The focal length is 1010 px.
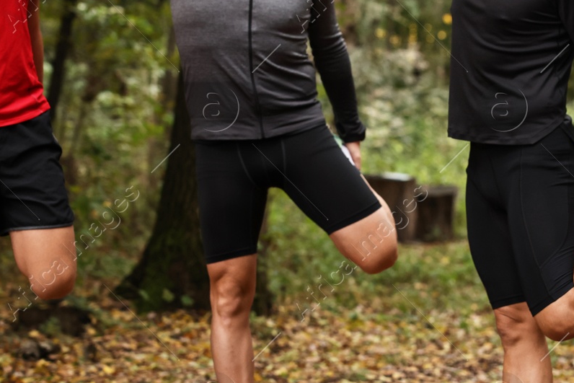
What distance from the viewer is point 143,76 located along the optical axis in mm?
13360

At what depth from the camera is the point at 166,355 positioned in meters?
7.51

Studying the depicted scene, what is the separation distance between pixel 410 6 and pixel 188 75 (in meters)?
19.0

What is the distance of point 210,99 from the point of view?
14.5ft

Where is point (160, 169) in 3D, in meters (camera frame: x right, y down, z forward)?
(-1.60, -0.27, 12.94)

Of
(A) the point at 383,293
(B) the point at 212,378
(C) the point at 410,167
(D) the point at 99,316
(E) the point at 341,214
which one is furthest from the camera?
(C) the point at 410,167

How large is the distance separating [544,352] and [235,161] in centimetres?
156

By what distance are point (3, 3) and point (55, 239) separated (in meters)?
0.97

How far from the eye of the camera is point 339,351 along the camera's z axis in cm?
808

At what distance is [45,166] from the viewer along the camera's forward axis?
4272 mm

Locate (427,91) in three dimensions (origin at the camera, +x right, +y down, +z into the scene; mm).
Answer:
(3569, -2532, 25446)

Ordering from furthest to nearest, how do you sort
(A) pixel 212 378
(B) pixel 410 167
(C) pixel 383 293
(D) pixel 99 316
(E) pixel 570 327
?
(B) pixel 410 167 > (C) pixel 383 293 > (D) pixel 99 316 > (A) pixel 212 378 > (E) pixel 570 327

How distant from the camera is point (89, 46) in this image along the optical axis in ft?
34.7

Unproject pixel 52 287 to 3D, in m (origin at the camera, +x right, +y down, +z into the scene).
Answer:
(-0.96, 0.40, 4.21)

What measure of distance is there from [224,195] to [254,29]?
0.73m

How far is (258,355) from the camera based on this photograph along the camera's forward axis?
7.74m

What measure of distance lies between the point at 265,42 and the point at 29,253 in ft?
4.37

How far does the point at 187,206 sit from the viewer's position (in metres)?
8.61

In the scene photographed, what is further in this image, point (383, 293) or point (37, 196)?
point (383, 293)

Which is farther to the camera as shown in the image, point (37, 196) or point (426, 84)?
point (426, 84)

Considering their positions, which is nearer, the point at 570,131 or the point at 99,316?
the point at 570,131

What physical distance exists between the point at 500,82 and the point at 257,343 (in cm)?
471

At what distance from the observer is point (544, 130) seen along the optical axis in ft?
12.3
